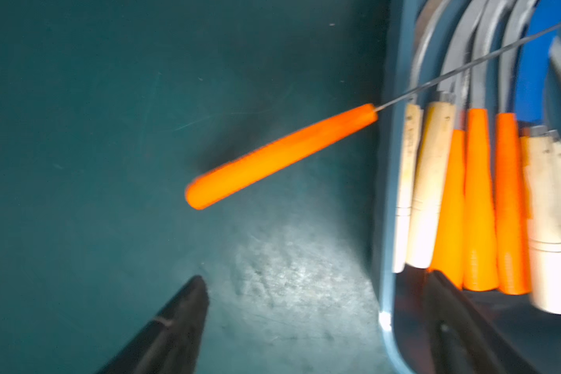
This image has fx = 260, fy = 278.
To reach the ninth sickle at (280, 157), does the blue tub at (388, 203) need to go left or right, judging by the image?
=> Left.
Does 12 centimeters of forward motion overshoot the ninth sickle at (280, 157), in terms of where the gripper's fingertips end up? Reply YES or NO.
=> YES.
